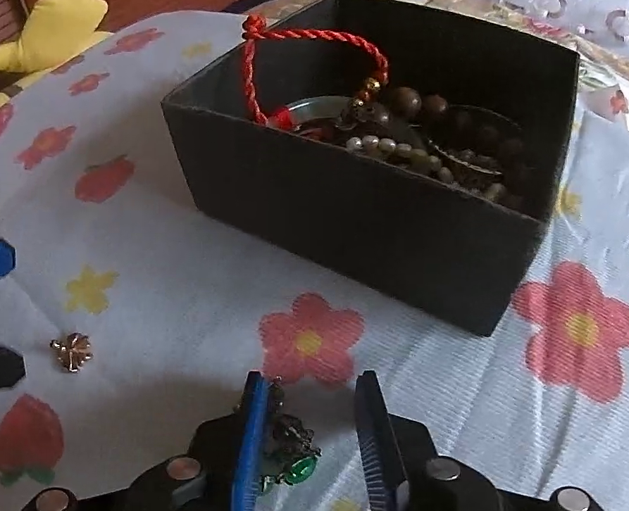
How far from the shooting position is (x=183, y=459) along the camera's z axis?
0.241 feet

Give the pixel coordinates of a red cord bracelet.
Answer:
(311, 43)

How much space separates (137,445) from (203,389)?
0.096 ft

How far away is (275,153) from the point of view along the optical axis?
0.126 metres

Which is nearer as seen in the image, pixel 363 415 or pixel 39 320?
pixel 363 415

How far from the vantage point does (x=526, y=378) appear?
126 mm

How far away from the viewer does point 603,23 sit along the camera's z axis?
4.401 feet

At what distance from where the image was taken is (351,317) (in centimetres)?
14.6

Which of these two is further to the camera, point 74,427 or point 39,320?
point 39,320

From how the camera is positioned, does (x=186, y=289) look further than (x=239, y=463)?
Yes

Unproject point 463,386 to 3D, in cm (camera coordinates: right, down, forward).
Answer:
(4.7, 4.1, 12.7)

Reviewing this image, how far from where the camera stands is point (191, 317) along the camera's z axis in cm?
15.0

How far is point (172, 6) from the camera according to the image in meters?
0.895

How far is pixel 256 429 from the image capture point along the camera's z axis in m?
0.089

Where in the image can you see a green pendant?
(298,469)

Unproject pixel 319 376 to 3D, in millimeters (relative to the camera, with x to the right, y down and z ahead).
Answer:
(2, 38, 133)

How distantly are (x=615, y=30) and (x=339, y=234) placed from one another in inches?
78.28

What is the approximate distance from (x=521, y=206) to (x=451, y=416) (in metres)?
0.077

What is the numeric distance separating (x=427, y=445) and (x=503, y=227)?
54mm
